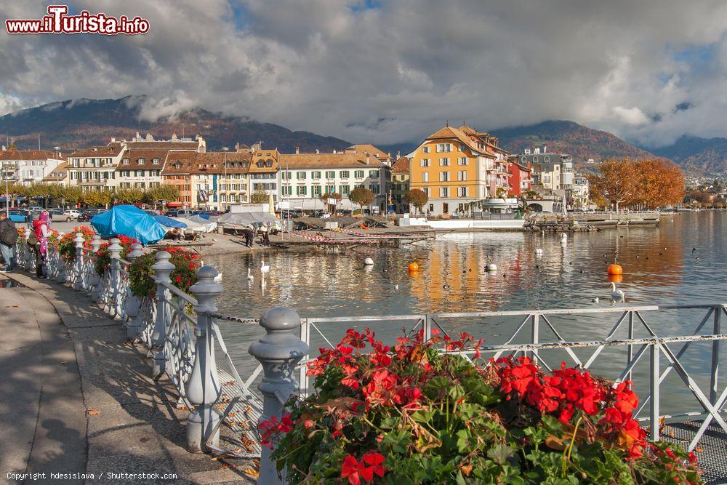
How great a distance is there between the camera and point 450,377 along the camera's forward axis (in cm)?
241

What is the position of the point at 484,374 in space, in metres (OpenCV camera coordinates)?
(0.54, 0.59, 2.53)

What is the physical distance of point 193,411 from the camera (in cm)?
516

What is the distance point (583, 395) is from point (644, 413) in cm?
974

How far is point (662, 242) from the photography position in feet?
190

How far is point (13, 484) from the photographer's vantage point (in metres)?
4.28

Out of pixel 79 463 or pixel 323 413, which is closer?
pixel 323 413

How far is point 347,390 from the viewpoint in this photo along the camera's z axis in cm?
252

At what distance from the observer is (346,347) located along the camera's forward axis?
2727mm

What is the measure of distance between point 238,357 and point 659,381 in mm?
10960

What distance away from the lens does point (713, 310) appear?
7.45 meters

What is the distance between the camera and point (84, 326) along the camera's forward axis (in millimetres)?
9586

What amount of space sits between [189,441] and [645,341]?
3.88 meters

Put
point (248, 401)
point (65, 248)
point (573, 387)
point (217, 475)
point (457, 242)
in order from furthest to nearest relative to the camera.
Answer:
1. point (457, 242)
2. point (65, 248)
3. point (248, 401)
4. point (217, 475)
5. point (573, 387)

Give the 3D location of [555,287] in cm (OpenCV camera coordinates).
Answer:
(956, 225, 2848)

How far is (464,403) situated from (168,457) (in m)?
3.45

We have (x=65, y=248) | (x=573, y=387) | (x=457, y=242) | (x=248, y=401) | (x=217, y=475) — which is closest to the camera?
(x=573, y=387)

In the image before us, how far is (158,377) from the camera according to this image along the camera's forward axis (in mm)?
6930

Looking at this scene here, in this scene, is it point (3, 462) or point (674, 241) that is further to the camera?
point (674, 241)

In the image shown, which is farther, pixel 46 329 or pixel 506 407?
pixel 46 329

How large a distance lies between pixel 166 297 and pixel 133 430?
187 centimetres

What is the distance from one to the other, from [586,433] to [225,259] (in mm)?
41104

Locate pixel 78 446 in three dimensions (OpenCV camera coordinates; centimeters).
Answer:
(-248, 177, 496)
